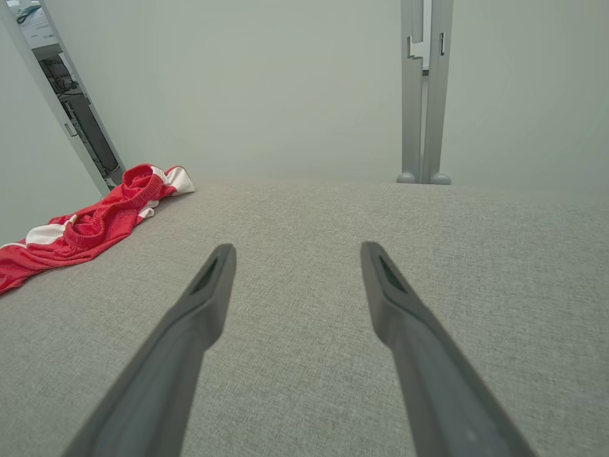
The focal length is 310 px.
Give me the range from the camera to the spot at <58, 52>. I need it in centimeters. 89.9
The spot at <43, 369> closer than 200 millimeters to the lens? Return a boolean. false
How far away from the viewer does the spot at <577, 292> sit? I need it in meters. 0.225
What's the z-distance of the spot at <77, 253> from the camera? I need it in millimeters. 373
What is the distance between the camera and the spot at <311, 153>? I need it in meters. 0.777
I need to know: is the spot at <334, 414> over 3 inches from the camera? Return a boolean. true
